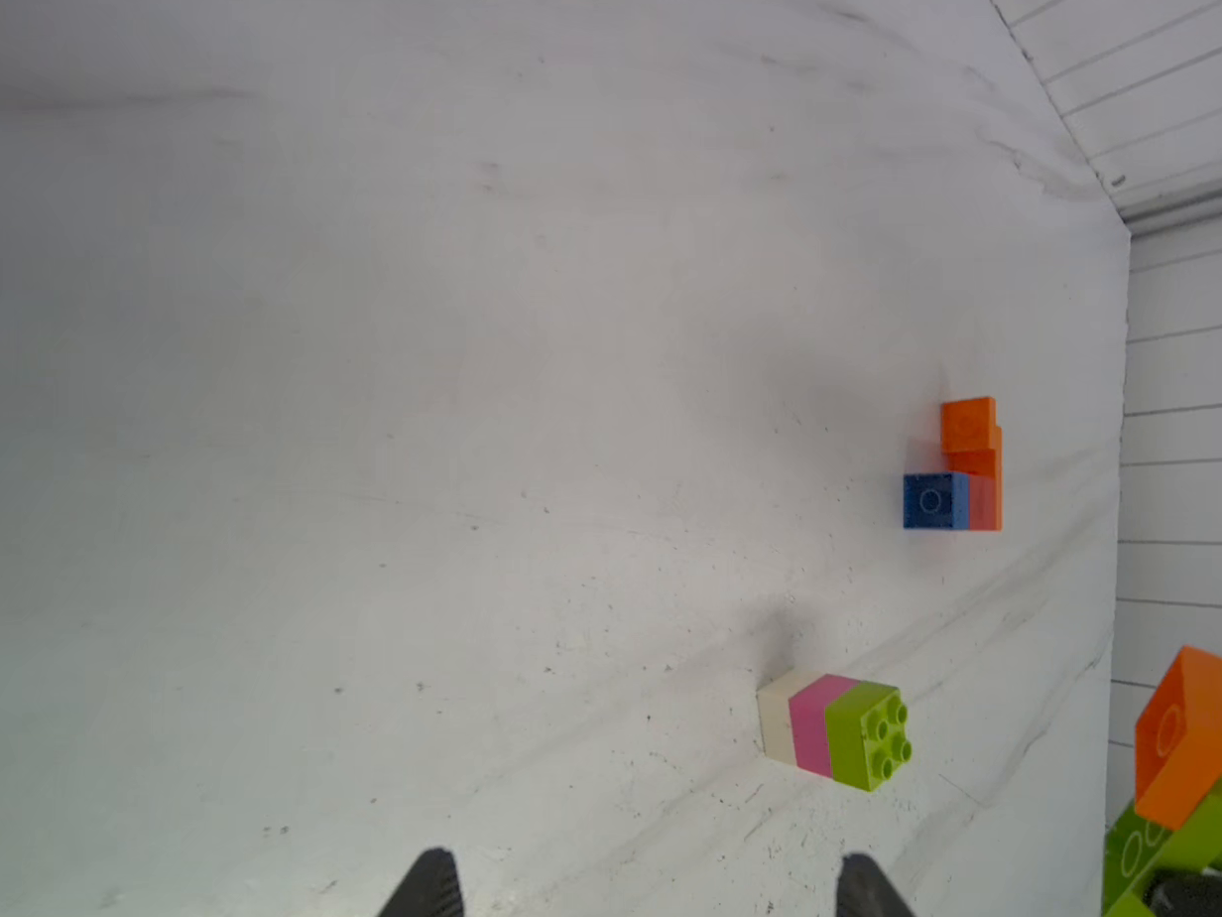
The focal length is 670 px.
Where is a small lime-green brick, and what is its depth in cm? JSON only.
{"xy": [866, 717], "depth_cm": 28.0}
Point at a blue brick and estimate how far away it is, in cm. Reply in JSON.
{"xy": [932, 493], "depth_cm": 40.6}
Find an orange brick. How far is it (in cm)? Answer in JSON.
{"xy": [1190, 745], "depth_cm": 16.1}
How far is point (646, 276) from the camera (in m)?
0.28
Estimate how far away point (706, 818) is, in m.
0.30
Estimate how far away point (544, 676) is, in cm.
24.2
